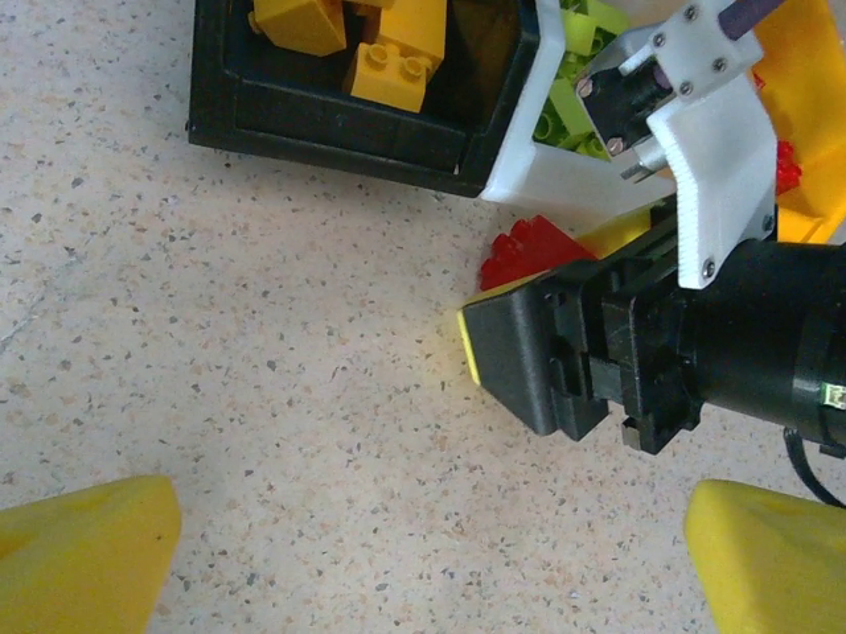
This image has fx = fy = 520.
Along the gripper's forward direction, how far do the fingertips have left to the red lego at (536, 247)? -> 0.159 meters
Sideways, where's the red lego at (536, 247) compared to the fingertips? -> right: 0.048 meters
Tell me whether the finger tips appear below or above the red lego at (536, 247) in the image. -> below
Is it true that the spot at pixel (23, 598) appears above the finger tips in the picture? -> no
